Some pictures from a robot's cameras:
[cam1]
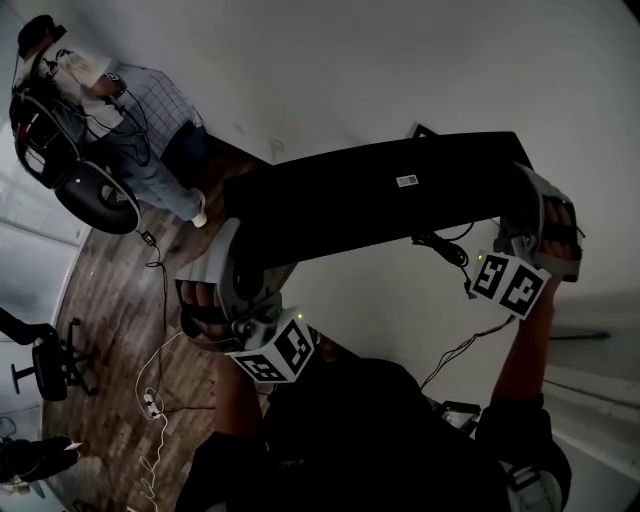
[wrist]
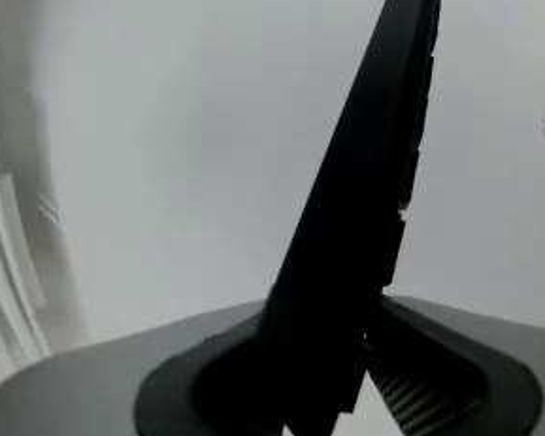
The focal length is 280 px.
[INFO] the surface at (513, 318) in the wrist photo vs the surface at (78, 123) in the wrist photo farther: The surface at (78, 123) in the wrist photo.
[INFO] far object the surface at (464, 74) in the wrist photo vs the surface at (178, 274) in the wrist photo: The surface at (178, 274) in the wrist photo.
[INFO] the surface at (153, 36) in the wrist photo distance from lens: 0.659 m.
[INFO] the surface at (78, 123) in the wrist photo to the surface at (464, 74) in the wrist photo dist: 1.230 m.
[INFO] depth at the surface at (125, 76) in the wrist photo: 0.759 m.
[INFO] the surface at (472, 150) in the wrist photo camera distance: 0.439 m.
